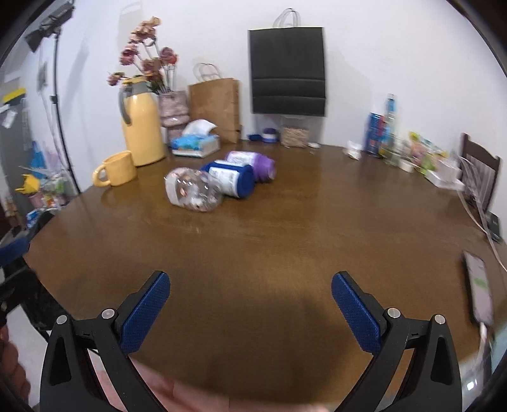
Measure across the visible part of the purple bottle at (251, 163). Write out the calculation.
Actual size ~ 11.0 cm
Edges: (229, 152), (275, 175)
Apparent size = sqrt((275 - 229)**2 + (175 - 152)**2) = 51 px
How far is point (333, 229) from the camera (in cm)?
28.7
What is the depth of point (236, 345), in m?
0.15
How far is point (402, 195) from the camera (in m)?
0.38
